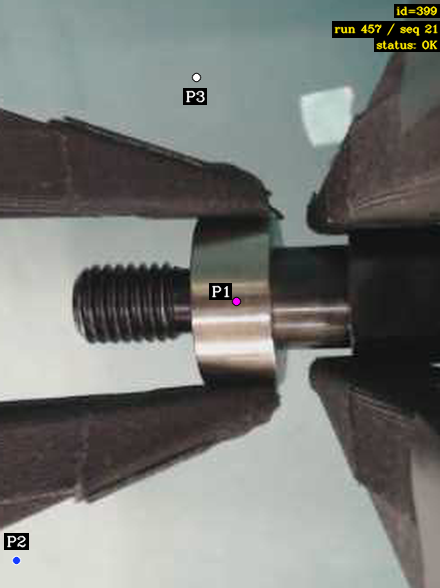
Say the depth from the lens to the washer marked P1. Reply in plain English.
Depth: 15.7 centimetres.
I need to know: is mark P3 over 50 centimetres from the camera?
no
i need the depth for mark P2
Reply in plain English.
Close to 32.5 centimetres.
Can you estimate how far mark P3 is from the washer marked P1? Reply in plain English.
Around 12.2 centimetres, point to point.
